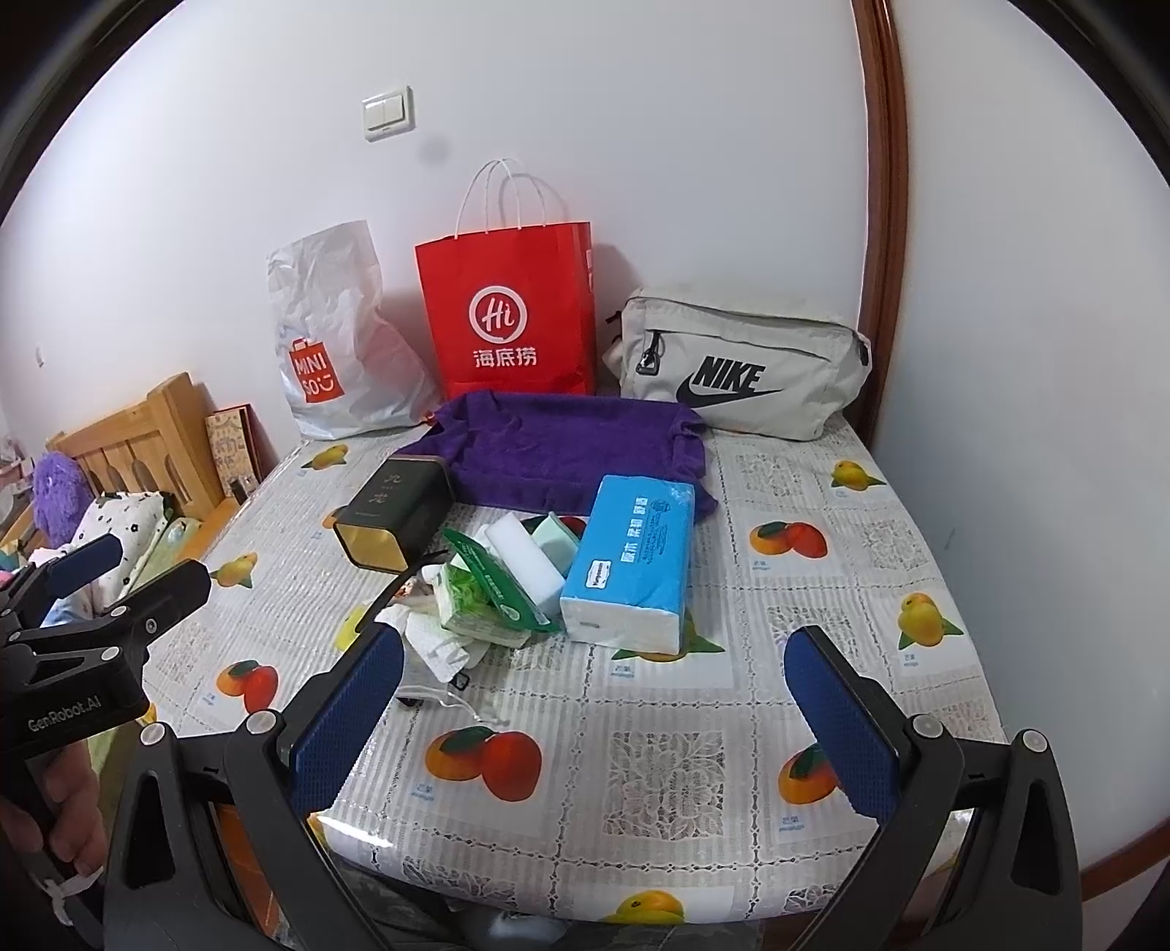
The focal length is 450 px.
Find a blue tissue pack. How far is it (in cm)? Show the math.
Pixel: (632, 559)
Opposite edges: (573, 558), (689, 569)
Apparent span = sqrt((689 - 573)^2 + (569 - 558)^2) = 117 px
Physical span: about 9.0 cm
Distance from the camera = focal length * physical span / apparent span = 450 * 9.0 / 117 = 34.6 cm
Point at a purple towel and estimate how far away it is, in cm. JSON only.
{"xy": [563, 446], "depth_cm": 58.2}
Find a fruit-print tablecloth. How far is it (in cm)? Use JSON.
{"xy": [801, 615], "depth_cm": 35.2}
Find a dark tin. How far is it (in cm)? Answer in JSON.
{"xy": [398, 512], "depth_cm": 39.6}
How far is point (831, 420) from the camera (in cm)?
63.6
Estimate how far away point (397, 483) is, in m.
0.43
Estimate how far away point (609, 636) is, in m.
0.34
